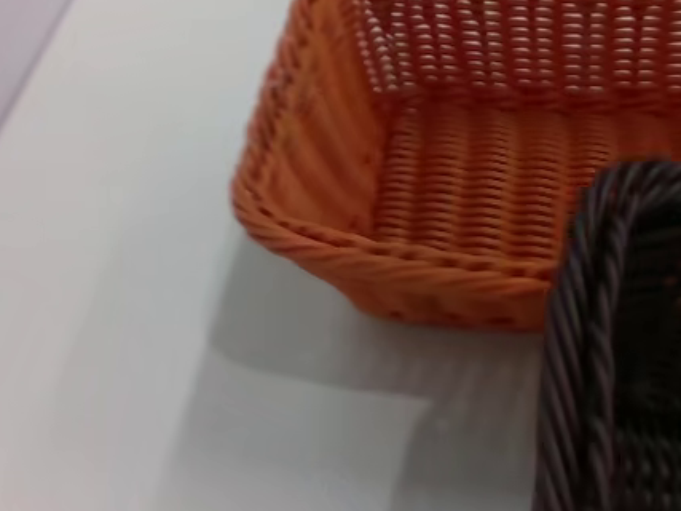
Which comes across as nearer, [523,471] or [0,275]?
[523,471]

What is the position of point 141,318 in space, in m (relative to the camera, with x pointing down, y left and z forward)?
(0.030, 0.095, 0.470)

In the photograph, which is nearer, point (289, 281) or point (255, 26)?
point (289, 281)

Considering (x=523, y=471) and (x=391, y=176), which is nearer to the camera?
(x=523, y=471)

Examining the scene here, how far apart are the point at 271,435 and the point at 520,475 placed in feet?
0.35

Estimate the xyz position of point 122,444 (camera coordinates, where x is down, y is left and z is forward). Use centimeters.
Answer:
(8.3, 9.5, 43.0)

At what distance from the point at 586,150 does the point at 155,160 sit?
228 mm

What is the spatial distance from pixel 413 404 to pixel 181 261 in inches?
5.68

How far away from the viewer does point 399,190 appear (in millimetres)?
485

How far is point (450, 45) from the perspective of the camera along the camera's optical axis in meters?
0.50

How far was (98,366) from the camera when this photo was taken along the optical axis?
0.46 meters

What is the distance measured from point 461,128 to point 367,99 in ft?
0.17

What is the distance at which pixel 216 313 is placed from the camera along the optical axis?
0.47 metres

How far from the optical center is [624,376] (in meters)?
0.38

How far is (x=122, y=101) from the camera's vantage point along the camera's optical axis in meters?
0.56

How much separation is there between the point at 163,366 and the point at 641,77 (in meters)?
0.28

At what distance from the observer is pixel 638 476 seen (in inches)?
14.72

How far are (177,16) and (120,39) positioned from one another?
0.04 m

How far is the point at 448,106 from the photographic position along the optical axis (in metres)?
0.52

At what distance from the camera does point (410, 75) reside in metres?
0.51

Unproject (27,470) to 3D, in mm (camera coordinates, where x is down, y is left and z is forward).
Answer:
(93, 135, 429)
